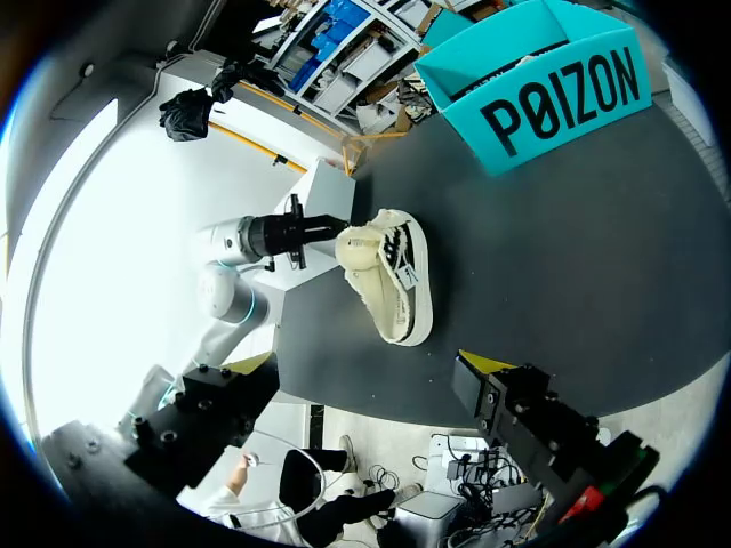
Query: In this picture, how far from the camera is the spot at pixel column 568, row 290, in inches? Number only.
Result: 8
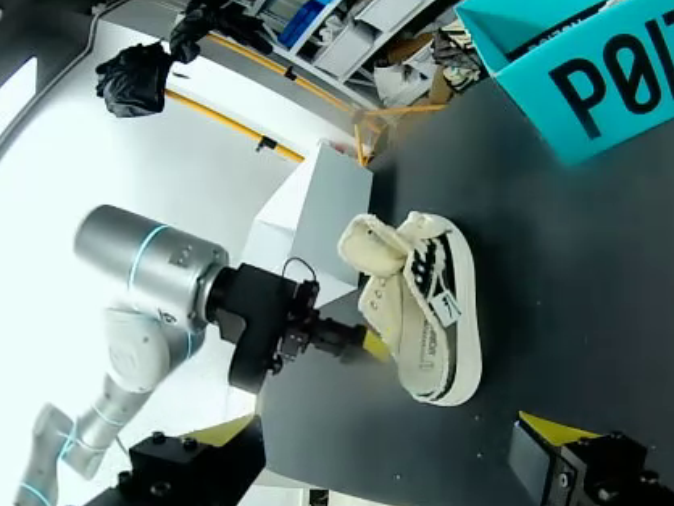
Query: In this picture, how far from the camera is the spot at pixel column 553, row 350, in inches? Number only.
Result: 10
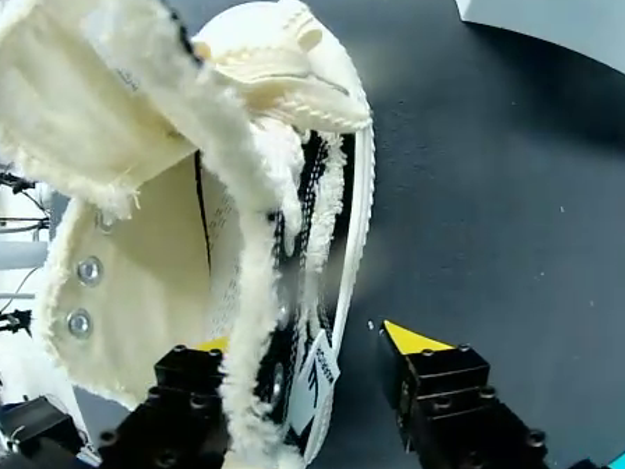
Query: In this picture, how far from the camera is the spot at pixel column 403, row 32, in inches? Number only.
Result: 6
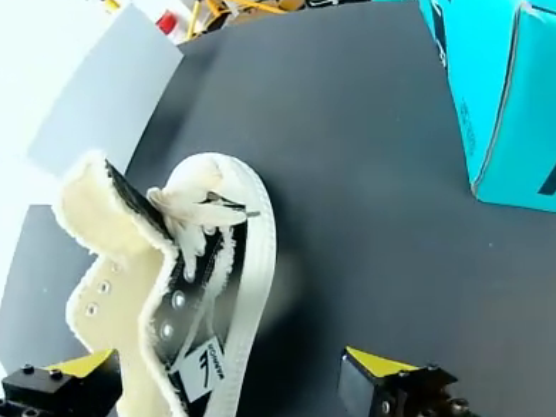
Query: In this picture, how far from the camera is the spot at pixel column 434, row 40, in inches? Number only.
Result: 10
